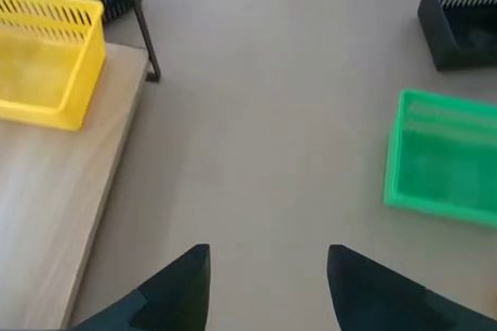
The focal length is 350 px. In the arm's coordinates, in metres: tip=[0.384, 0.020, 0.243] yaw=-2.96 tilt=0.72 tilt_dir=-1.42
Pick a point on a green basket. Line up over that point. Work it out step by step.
Green basket: at (473, 160)
Going straight down, the gripper lands at: (243, 310)
Gap right in the image ≈ 0.247 m
Gap up in the image ≈ 0.152 m
Image right, in the arm's axes = (cos(yaw), sin(yaw)) = (cos(-2.96), sin(-2.96)) = (-0.984, -0.181)
Image up, in the arm's axes = (-sin(yaw), cos(yaw)) = (0.181, -0.984)
Move = gap right × image right + gap up × image up = 0.247 × (-0.984, -0.181) + 0.152 × (0.181, -0.984) = (-0.216, -0.194) m
Target = tip + move = (0.384, 0.020) + (-0.216, -0.194) = (0.168, -0.174) m
Length of the move = √((-0.216)² + (-0.194)²) = 0.290 m
Lined up to begin with (within 0.02 m)? 0.290 ≥ 0.02, so no
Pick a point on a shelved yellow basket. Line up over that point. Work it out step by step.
Shelved yellow basket: at (1, 56)
Going straight down, the gripper lands at: (243, 310)
Gap right in the image ≈ -0.240 m
Gap up in the image ≈ 0.231 m
Image right, in the arm's axes = (cos(yaw), sin(yaw)) = (cos(-2.96), sin(-2.96)) = (-0.984, -0.181)
Image up, in the arm's axes = (-sin(yaw), cos(yaw)) = (0.181, -0.984)
Move = gap right × image right + gap up × image up = -0.240 × (-0.984, -0.181) + 0.231 × (0.181, -0.984) = (0.278, -0.184) m
Target = tip + move = (0.384, 0.020) + (0.278, -0.184) = (0.662, -0.164) m
Length of the move = √(0.278² + (-0.184)²) = 0.333 m
Lined up to begin with (within 0.02 m)? 0.333 ≥ 0.02, so no
